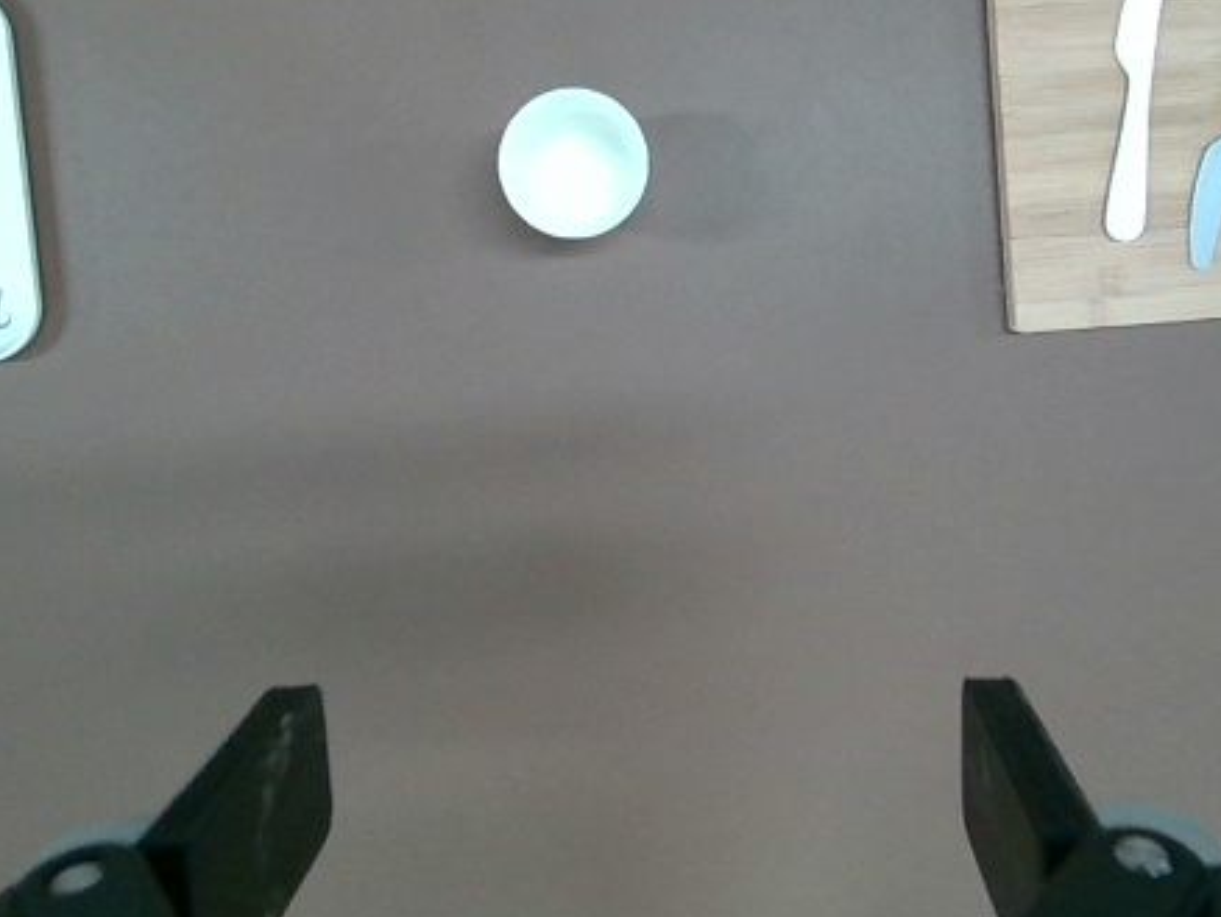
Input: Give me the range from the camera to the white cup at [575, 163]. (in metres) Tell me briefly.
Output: Maybe 0.569 meters.
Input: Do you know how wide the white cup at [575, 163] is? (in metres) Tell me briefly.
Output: Probably around 0.076 meters.
